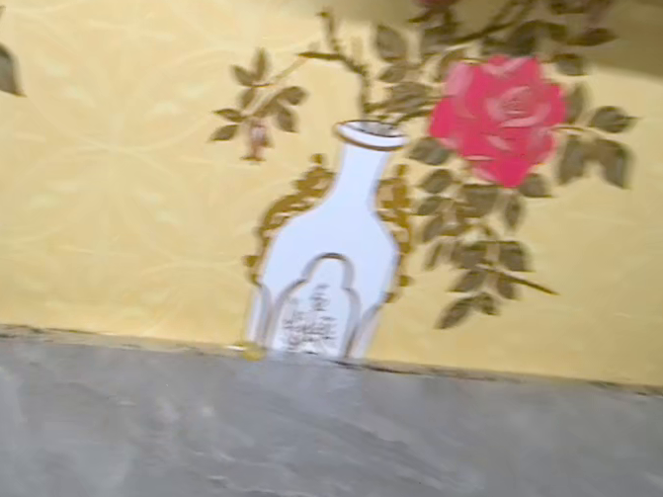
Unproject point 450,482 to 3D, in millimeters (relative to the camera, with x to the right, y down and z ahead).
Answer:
(79, 161, 540)

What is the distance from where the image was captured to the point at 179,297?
59.3cm

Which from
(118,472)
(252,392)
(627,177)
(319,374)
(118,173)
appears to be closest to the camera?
(118,472)

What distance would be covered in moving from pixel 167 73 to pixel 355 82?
0.506ft

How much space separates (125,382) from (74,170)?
167mm

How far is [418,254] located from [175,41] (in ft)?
0.968

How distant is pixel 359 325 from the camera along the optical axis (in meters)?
0.665

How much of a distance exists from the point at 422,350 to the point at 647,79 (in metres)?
0.297

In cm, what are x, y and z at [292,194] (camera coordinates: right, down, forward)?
(-3.8, -4.5, 58.3)

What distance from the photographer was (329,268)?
0.630 metres

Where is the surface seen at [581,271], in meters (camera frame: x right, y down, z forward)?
(0.228, 0.017, 0.717)

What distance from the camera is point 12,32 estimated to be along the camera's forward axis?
0.450 m

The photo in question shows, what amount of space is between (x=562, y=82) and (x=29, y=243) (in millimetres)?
470

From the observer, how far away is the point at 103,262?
0.555 m

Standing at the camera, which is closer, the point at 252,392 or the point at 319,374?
the point at 252,392

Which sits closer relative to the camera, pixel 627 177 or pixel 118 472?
pixel 118 472

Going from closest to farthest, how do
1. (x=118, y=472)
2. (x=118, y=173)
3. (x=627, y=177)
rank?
1. (x=118, y=472)
2. (x=118, y=173)
3. (x=627, y=177)

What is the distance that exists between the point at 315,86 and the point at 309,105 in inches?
0.60

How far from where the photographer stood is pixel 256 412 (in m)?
0.539

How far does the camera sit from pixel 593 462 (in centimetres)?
61.6

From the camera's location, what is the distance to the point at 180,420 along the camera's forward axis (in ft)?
1.657

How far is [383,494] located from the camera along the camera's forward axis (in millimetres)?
508

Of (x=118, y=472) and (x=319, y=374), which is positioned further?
(x=319, y=374)
